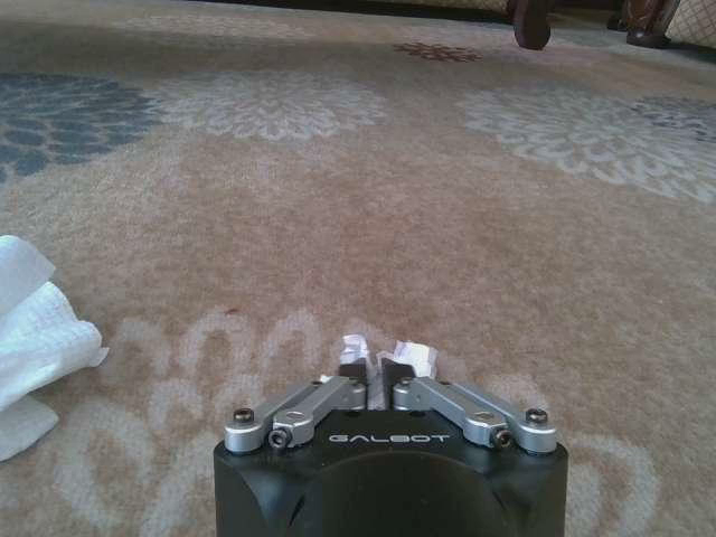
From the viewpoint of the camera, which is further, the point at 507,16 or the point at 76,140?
the point at 507,16

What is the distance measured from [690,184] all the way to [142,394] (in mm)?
584

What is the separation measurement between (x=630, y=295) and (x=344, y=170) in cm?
27.5

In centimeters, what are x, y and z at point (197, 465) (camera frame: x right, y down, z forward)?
(-6.8, 8.5, 19.0)

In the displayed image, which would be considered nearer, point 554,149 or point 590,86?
point 554,149

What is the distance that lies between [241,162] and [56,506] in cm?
33.7

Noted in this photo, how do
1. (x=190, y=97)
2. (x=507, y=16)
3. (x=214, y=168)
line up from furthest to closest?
(x=507, y=16), (x=190, y=97), (x=214, y=168)

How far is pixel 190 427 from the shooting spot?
0.204 metres

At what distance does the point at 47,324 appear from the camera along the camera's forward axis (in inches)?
8.14

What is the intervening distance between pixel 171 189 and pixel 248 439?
0.322 m

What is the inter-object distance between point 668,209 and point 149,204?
0.490 meters

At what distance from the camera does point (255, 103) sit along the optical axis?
1.952 ft

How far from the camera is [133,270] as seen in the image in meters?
0.294

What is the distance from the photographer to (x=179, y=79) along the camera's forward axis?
2.169ft

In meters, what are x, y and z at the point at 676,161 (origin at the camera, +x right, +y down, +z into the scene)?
(0.408, -0.139, 0.548)

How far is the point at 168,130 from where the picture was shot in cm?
49.5

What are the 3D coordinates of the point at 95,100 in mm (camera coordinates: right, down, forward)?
(-331, -221, 559)

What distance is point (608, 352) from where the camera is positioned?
0.266 meters

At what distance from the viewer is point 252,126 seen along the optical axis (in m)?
0.523

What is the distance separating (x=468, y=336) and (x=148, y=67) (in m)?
0.701

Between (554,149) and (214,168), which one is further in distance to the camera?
(554,149)

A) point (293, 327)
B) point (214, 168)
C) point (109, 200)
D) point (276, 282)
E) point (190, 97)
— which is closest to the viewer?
point (293, 327)

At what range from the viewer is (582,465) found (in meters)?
0.204
